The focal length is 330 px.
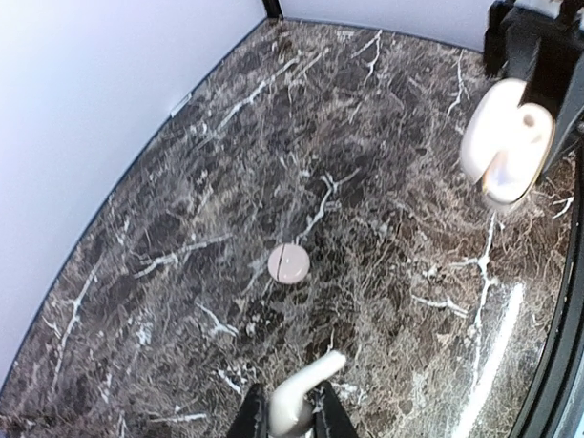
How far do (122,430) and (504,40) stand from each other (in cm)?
55.9

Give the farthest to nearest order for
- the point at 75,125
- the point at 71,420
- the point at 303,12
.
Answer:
the point at 303,12 > the point at 75,125 > the point at 71,420

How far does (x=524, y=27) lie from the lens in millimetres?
130

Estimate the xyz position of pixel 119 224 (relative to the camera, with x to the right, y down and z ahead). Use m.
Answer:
(-0.291, 0.009, 0.502)

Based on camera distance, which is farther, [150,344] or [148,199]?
[148,199]

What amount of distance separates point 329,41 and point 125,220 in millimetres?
521

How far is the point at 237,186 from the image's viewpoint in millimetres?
477

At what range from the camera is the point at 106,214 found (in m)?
0.522

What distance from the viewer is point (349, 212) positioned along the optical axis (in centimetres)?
41.6

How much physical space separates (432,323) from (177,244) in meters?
0.356

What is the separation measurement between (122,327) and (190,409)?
0.160m

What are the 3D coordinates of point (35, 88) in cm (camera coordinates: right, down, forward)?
(-39.7, -20.5, 37.2)

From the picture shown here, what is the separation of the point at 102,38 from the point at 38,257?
0.403 metres

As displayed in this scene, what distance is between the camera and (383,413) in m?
0.297

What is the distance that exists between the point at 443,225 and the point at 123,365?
1.531 ft

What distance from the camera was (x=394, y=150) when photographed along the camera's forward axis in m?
0.445

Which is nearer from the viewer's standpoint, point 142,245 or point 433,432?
point 433,432

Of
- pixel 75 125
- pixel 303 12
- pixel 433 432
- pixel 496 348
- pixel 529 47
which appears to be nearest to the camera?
pixel 529 47

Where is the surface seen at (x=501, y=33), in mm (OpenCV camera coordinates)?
(134, -117, 155)

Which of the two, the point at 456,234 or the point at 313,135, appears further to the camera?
the point at 313,135

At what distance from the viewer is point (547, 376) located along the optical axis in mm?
261

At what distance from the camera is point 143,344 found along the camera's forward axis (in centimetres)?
39.5

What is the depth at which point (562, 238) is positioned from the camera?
0.325 m
